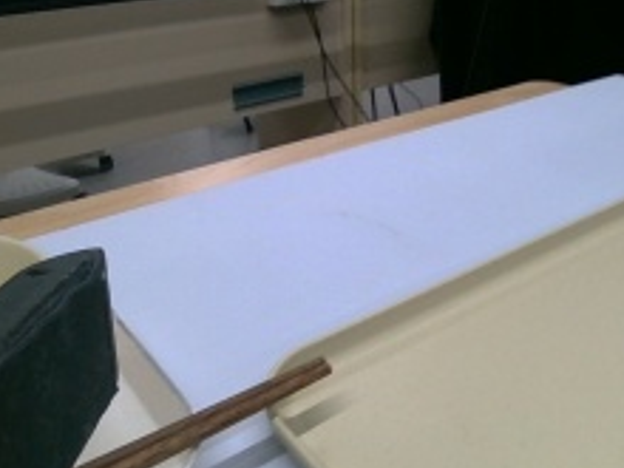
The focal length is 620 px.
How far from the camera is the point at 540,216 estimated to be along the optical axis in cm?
37.9

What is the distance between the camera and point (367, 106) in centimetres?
188.6

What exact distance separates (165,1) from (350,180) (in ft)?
3.676

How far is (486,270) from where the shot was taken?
1.005 feet

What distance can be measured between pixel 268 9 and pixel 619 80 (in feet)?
3.507

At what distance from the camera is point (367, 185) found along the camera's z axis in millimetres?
434

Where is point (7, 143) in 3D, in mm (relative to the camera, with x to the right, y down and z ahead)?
(-654, -195, 1326)

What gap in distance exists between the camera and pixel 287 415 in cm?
23.0

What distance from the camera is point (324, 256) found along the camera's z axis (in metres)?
0.347

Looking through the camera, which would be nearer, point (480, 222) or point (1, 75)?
point (480, 222)

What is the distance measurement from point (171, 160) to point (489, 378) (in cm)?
208.2

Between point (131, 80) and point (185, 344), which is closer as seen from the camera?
point (185, 344)

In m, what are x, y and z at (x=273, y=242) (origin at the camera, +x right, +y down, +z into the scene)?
(-0.022, 0.005, 0.366)

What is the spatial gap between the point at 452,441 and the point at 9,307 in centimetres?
17.9

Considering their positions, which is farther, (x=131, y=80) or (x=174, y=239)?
(x=131, y=80)

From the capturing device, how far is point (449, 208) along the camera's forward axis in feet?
1.301

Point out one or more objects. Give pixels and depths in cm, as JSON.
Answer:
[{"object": "chopsticks", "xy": [191, 432], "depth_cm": 20.3}]

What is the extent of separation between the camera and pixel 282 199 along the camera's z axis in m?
0.418
